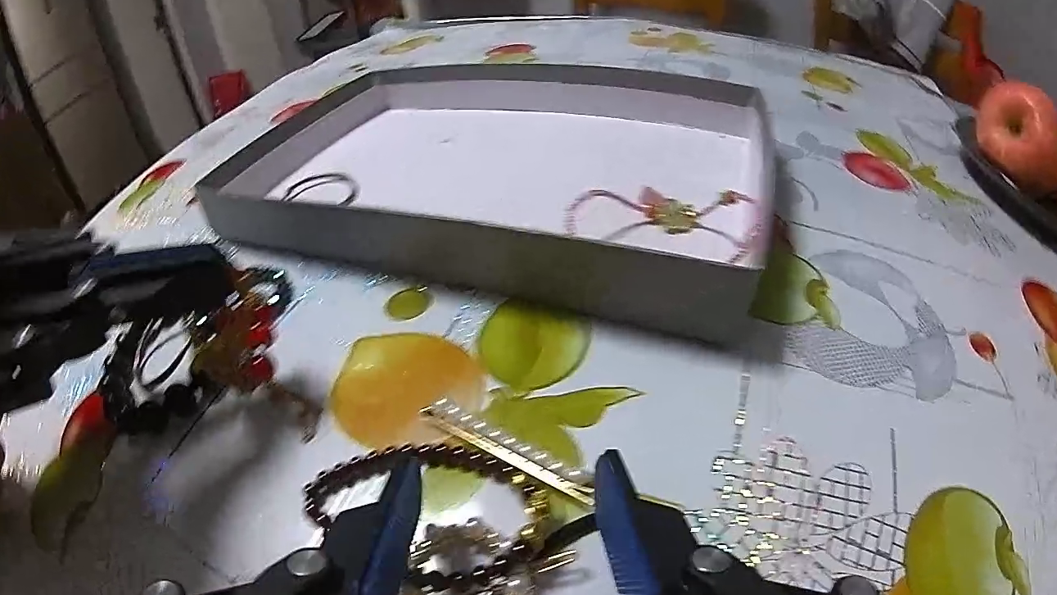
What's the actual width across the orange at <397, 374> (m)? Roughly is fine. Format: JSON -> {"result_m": 0.06}
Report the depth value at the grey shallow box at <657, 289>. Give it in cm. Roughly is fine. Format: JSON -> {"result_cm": 16}
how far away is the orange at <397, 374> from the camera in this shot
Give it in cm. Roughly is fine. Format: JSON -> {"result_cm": 18}
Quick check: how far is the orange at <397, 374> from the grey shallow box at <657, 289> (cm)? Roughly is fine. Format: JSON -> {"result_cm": 10}
